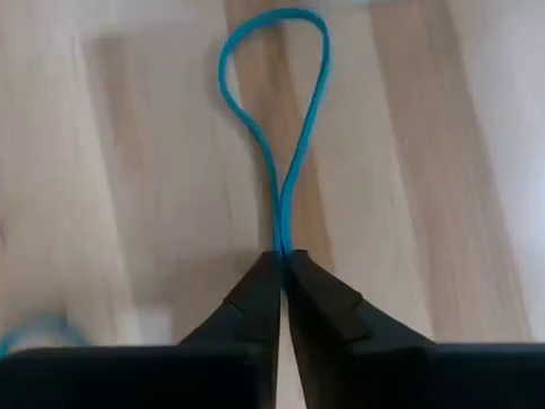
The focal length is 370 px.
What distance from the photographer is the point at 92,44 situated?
0.103 m

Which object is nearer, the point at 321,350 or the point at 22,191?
the point at 321,350

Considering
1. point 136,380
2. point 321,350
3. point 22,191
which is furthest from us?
point 22,191

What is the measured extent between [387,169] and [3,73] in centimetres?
11.5

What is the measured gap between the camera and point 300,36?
11.0 centimetres

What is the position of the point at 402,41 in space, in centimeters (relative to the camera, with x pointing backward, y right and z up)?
(-11.4, 3.9, 4.9)

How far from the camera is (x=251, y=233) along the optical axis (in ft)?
0.357

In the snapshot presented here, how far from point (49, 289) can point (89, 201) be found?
28 millimetres

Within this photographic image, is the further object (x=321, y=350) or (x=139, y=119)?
(x=139, y=119)

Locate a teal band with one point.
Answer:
[277,128]

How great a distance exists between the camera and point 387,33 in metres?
0.113

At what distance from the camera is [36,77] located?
0.101 metres

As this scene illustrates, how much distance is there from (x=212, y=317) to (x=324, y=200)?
0.188ft

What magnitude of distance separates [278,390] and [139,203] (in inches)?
2.73

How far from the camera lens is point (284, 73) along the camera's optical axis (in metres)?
0.109

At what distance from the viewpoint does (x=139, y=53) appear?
10.4 cm

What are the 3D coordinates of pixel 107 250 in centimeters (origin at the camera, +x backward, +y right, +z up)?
(-10.4, -4.8, -1.3)

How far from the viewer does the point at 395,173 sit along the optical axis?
11.4 cm
